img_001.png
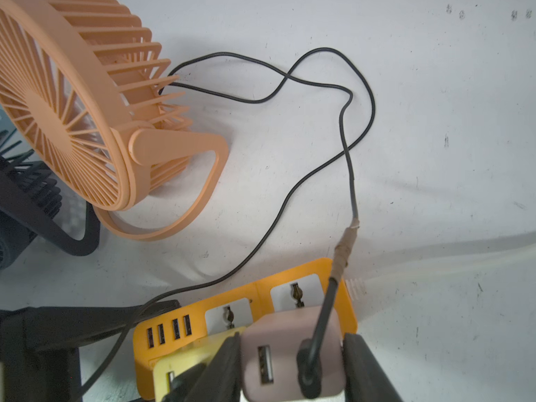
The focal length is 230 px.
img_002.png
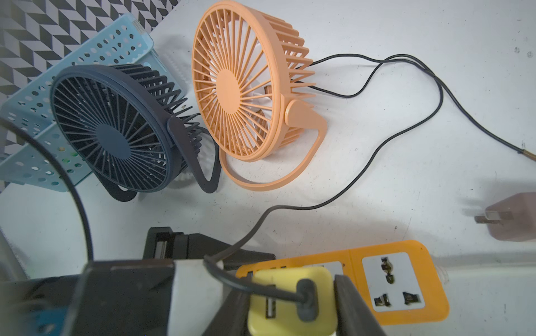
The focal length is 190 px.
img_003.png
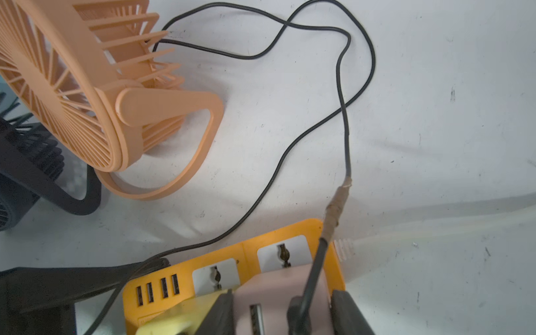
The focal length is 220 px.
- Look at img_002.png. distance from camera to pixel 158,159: 193 millimeters
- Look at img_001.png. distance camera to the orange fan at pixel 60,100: 136 millimeters
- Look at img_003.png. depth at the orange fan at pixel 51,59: 117 millimeters
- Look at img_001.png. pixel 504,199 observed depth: 168 millimeters
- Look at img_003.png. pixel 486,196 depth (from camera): 162 millimeters
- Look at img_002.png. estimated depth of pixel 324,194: 209 millimeters
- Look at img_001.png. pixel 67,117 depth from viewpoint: 143 millimeters
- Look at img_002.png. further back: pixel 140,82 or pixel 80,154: pixel 80,154
